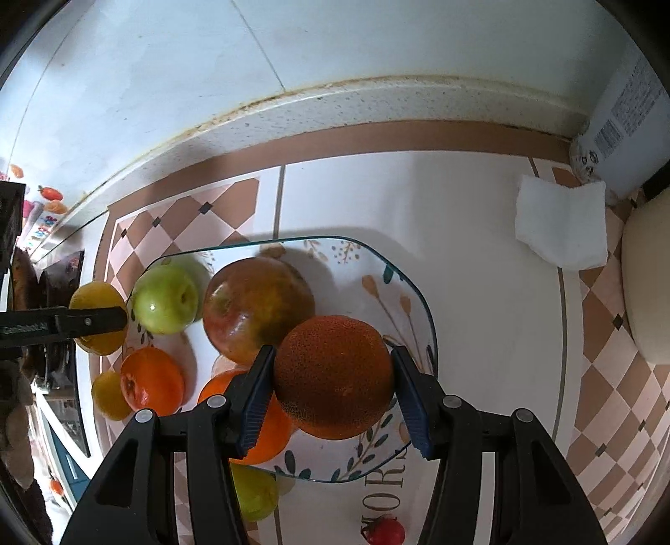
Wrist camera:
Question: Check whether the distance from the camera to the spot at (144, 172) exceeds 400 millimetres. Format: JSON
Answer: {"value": false}

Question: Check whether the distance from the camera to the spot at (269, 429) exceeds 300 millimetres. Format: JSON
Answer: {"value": false}

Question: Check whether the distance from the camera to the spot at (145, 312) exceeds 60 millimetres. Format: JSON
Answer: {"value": true}

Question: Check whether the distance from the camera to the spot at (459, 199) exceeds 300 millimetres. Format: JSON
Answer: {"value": false}

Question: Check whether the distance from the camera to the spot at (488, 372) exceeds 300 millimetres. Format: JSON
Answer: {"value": false}

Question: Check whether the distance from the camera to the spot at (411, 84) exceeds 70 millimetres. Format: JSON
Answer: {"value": true}

